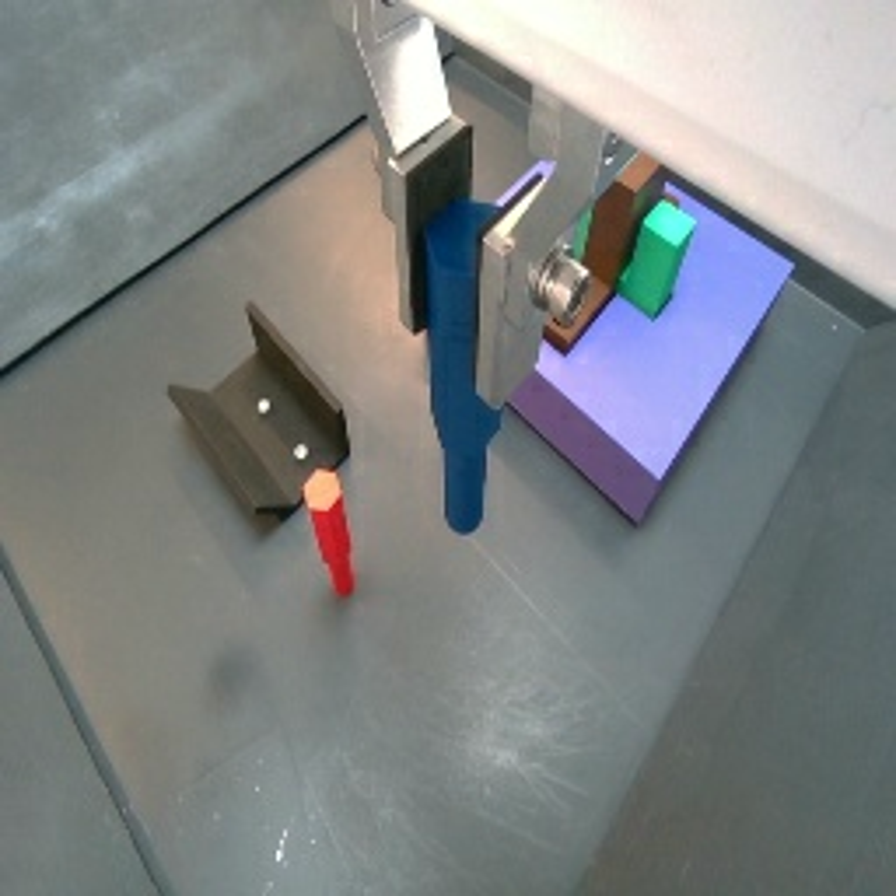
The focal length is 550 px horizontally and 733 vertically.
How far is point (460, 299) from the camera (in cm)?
13.4
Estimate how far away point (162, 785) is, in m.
0.344
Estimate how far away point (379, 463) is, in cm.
44.8
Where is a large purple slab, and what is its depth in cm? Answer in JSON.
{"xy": [624, 407], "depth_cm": 40.6}
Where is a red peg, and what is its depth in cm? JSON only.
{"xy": [323, 502], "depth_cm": 31.7}
